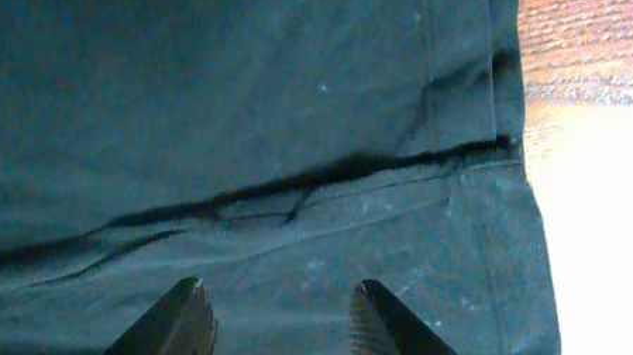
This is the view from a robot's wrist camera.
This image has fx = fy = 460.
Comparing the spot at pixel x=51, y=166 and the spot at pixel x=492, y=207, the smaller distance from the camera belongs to the spot at pixel x=492, y=207.
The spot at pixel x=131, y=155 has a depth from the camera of 23.0 cm.
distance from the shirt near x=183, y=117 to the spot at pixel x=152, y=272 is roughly 8.8 cm
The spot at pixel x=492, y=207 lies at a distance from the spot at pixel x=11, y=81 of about 25.1 cm.
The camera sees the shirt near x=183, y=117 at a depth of 21.9 cm.
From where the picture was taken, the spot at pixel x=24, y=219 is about 25.4 cm away.
